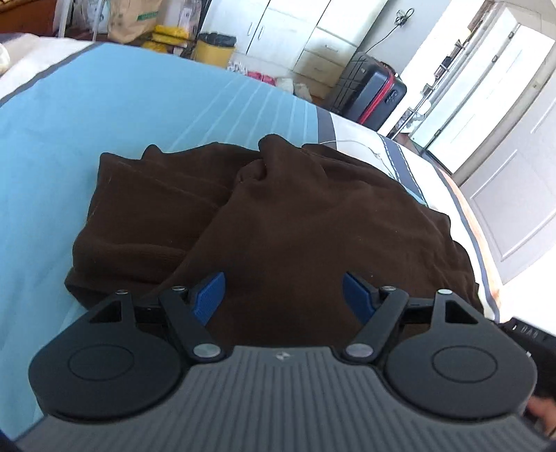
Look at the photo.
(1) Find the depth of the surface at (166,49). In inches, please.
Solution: 50.7 inches.
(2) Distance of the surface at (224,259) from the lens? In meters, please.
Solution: 0.162 meters.
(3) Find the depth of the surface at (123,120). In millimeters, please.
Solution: 254 millimeters.
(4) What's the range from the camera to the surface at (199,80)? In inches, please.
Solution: 15.2 inches.
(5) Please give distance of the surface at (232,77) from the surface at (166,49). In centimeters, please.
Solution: 131.9 centimeters.
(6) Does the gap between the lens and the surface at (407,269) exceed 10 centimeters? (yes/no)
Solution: Yes.
